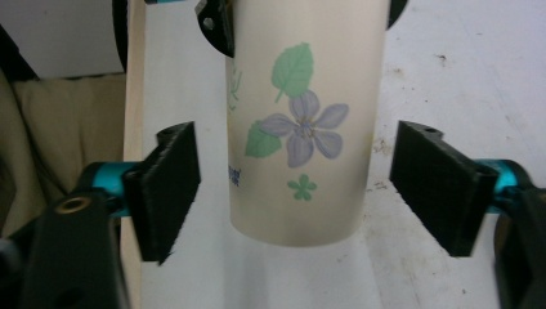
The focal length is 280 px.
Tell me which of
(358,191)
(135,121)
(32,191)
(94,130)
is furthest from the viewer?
(94,130)

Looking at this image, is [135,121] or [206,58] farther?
[206,58]

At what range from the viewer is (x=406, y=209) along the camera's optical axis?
19.5cm

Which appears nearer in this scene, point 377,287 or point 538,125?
point 377,287

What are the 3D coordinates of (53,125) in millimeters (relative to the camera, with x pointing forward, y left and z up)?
(284, 225, 29)

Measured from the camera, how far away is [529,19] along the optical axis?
0.29 m

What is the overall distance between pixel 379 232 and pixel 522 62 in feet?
0.75

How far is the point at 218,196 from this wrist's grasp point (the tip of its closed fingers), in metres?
0.09

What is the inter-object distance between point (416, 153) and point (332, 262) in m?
0.12

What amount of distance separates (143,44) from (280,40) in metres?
0.20

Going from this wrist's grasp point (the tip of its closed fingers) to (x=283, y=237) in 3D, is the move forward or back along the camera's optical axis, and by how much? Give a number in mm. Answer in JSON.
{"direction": "back", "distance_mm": 27}

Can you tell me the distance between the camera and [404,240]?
186 mm

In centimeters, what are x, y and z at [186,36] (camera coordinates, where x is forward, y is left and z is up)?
(23.2, 7.2, 9.8)

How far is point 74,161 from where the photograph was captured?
284 millimetres

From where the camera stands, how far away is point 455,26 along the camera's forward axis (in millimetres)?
272

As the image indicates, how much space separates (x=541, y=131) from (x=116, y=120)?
0.40 meters

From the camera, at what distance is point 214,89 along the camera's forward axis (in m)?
0.21

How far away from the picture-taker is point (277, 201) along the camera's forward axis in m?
0.08

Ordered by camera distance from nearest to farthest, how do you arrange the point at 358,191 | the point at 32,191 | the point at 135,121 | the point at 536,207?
the point at 536,207, the point at 358,191, the point at 135,121, the point at 32,191

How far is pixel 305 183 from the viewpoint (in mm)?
80

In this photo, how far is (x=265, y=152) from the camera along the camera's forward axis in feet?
0.26

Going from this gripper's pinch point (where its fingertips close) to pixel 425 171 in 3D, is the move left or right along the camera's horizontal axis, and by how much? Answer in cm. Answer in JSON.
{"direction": "right", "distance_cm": 3.5}

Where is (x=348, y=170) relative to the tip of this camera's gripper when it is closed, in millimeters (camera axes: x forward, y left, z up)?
(-30, -13, 2)

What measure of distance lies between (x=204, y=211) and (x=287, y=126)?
123 millimetres

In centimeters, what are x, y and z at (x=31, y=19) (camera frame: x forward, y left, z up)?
(96.2, 83.2, 46.3)

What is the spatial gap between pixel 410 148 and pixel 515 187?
2.7 centimetres
